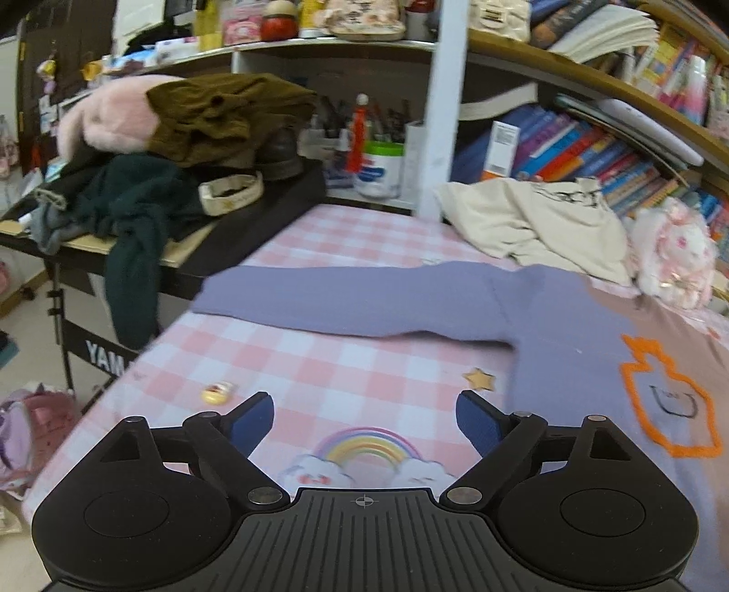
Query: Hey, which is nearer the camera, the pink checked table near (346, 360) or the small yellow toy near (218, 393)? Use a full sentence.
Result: In the depth comparison of the pink checked table near (346, 360) and the small yellow toy near (218, 393), the closer one is the small yellow toy.
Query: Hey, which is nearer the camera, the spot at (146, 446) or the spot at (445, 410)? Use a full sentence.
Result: Comparing the spot at (146, 446) and the spot at (445, 410), the smaller distance from the camera belongs to the spot at (146, 446).
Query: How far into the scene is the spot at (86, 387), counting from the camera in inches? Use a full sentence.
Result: The camera's distance to the spot at (86, 387) comes out to 39.0 in.
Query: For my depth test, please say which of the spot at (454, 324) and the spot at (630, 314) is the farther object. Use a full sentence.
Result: Of the spot at (454, 324) and the spot at (630, 314), the more distant from the viewpoint is the spot at (630, 314).
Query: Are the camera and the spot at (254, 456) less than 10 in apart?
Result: yep
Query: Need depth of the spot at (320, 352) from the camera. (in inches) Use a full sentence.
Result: Looking through the camera, the spot at (320, 352) is about 10.6 in away.
